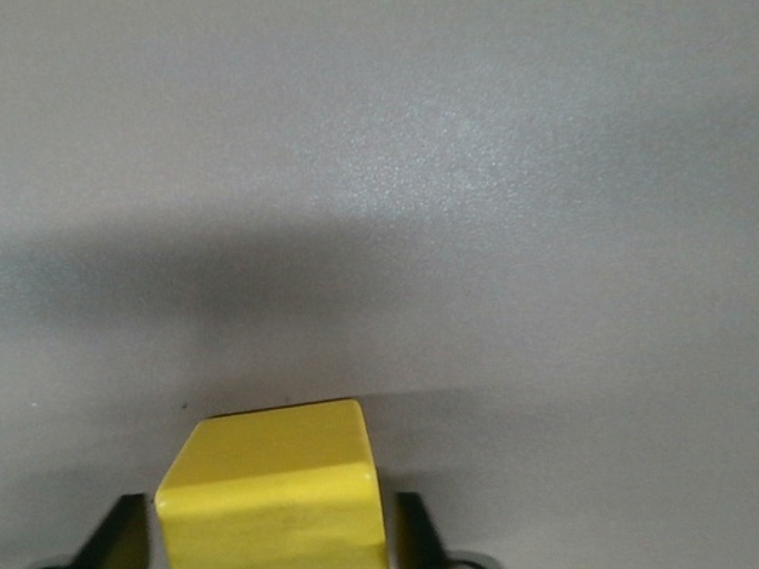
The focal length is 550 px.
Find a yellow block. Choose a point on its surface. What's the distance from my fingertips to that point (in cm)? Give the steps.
Where the fingertips would meet: at (271, 514), depth ~ 16.4 cm
Yellow block: at (267, 499), depth ~ 12.6 cm
Forward = object depth - fingertip depth = 12.6 - 16.4 = -3.8 cm
Right of the fingertips ~ 0.2 cm
Down from the fingertips ~ -1.7 cm
Straight-line distance = sqrt(forward**2 + right**2 + down**2) = sqrt((-3.8)**2 + 0.2**2 + (-1.7)**2) = 4.2 cm
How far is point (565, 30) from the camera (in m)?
0.15
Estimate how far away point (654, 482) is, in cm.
17.2
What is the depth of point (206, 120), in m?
0.16
